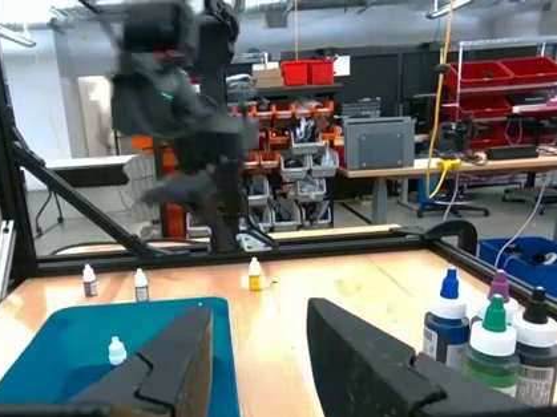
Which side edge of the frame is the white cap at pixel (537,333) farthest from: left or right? left
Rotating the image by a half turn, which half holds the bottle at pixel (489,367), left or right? left
